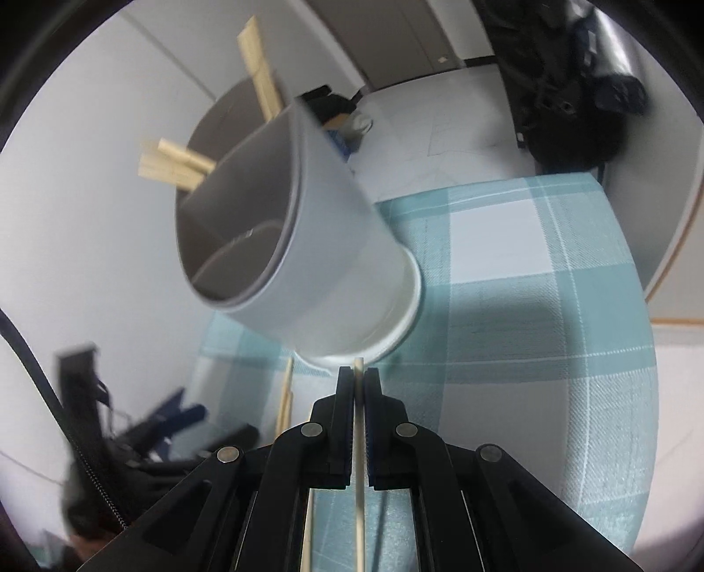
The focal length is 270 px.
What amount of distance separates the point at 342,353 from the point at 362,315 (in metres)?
0.03

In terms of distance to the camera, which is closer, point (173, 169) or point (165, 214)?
point (173, 169)

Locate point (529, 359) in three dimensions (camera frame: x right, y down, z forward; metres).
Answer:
(0.094, 0.030, 0.127)

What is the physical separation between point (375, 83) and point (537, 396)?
8.572ft

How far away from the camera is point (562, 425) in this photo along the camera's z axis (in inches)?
3.92

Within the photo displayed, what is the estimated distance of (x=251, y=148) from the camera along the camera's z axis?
103mm

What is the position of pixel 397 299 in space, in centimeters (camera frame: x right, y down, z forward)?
(2.3, -0.3, 16.6)

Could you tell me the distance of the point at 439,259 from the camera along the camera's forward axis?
0.19 metres

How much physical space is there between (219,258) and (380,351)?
10.7cm

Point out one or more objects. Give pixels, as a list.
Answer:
- translucent white plastic utensil holder (335, 273)

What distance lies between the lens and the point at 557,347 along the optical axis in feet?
0.39

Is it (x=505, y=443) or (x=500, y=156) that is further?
(x=500, y=156)

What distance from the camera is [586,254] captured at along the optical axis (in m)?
0.13

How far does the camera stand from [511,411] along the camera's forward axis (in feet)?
0.39

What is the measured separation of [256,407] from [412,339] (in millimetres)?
144

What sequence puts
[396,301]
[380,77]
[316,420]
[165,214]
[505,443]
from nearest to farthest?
[316,420] → [505,443] → [396,301] → [165,214] → [380,77]

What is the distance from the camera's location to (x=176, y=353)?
873 mm

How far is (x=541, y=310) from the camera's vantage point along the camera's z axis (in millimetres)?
135
